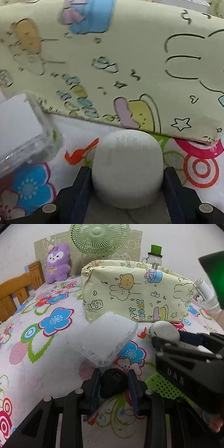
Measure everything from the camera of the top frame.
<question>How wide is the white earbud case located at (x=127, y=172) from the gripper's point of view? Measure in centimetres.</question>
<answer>4.3 cm.</answer>
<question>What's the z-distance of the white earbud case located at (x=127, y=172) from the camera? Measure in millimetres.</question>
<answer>107 mm.</answer>
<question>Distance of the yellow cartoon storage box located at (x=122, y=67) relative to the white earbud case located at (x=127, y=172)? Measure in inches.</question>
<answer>2.3 in.</answer>
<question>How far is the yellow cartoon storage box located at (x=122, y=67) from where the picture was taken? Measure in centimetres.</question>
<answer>10.0 cm.</answer>
